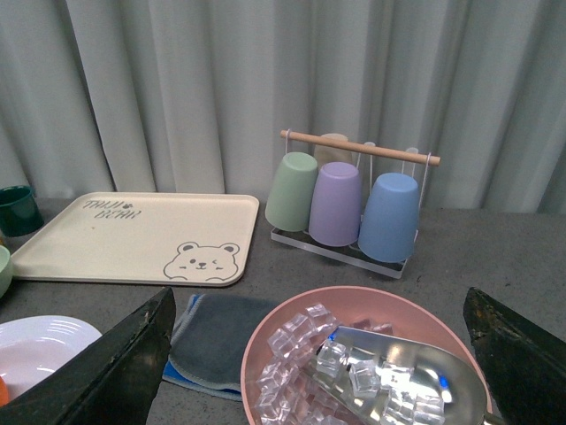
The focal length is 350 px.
Question: sideways move needed to align with the plate located at column 38, row 344?
[A] right: 29.6 cm [B] left: 29.6 cm
Answer: [B]

Question: Determine the axial distance between the fingertips and the plate located at column 38, row 344.
[A] 20.2 cm [B] 42.3 cm [C] 9.6 cm
Answer: [A]

Question: From the hand camera, give the plate located at column 38, row 344's vertical offset from the gripper centerline.
[A] down: 26.5 cm [B] up: 26.5 cm
Answer: [A]

